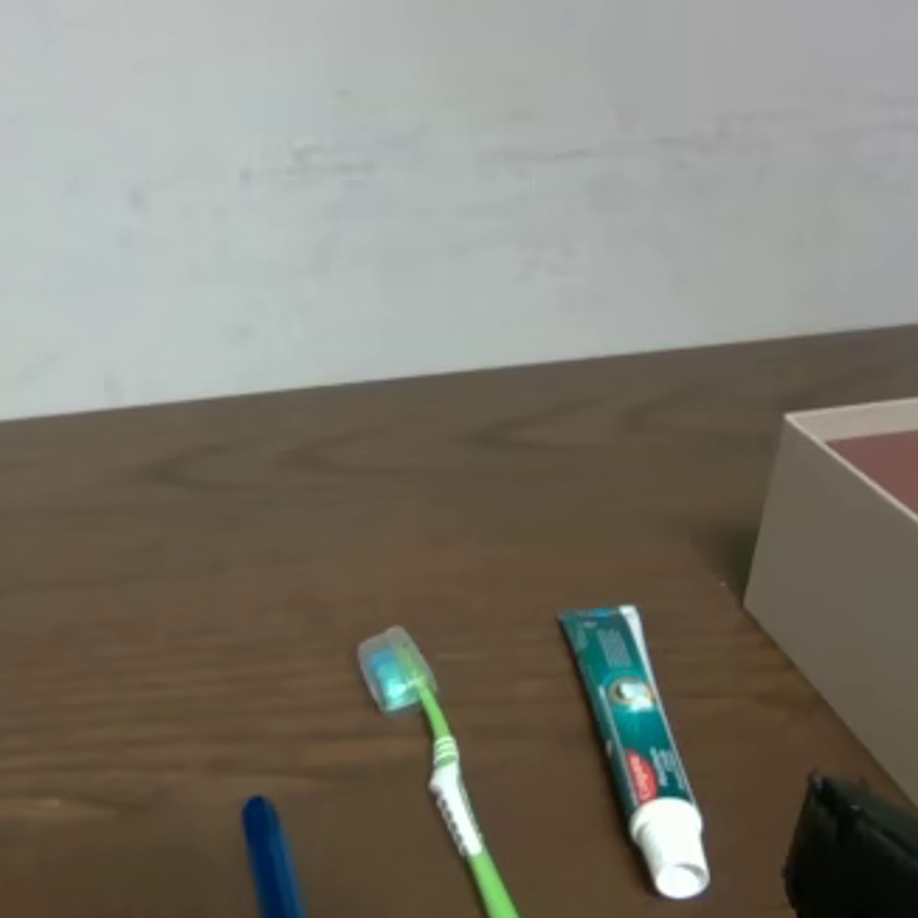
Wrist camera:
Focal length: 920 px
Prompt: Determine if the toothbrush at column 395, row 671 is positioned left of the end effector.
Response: no

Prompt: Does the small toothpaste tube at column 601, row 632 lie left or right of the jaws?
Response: right

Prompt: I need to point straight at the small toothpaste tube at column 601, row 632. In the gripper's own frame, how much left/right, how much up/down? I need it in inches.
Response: right: 4 in / down: 5 in

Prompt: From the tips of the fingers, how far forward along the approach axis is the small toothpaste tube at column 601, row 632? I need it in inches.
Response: 9 in

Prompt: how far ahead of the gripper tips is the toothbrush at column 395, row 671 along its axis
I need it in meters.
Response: 0.23 m

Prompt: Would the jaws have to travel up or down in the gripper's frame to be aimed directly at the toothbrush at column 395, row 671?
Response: down

